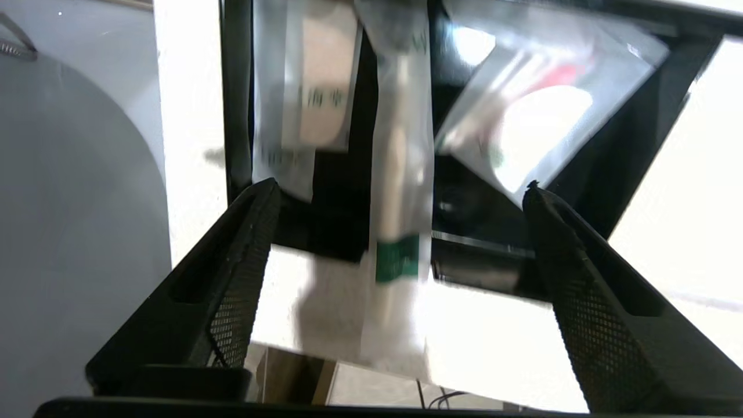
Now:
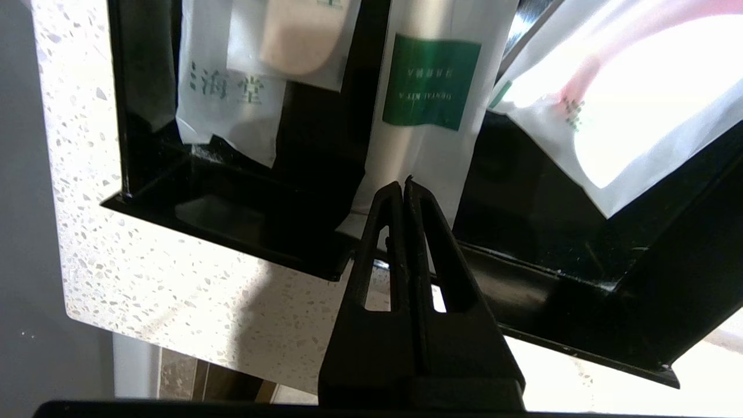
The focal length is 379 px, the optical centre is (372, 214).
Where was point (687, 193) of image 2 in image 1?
[578, 188]
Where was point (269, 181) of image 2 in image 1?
[311, 212]
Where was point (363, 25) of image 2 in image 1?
[356, 112]
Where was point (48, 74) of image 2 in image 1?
[171, 159]
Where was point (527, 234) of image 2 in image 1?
[483, 226]
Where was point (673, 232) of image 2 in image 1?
[576, 214]
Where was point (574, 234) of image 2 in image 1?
[514, 223]
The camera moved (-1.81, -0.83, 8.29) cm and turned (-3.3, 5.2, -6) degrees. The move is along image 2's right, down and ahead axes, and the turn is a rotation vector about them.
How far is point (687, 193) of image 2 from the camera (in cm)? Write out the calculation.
In image 1: (578, 188)
Lens distortion: small
With the camera's turn undone = (578, 188) rotated by (3.3, -5.2, 6) degrees = (539, 187)
Disparity in x = 539 − 687 = -148 px
Pixels from centre = 539 − 372 = 167 px
Depth = (focal length × move right − pixels from centre × move ahead) ÷ disparity = (379 × (-1.81) − 167 × 8.29) ÷ (-148) = (-685.99 − 1384.43) ÷ (-148) = -2070.42 ÷ (-148) = 14.0 cm
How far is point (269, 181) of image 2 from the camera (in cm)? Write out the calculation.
In image 1: (311, 212)
Lens distortion: small
With the camera's turn undone = (311, 212) rotated by (3.3, -5.2, 6) degrees = (277, 182)
Disparity in x = 277 − 269 = 8 px, too small to triangulate
Estimated depth ≈ 16.0 cm
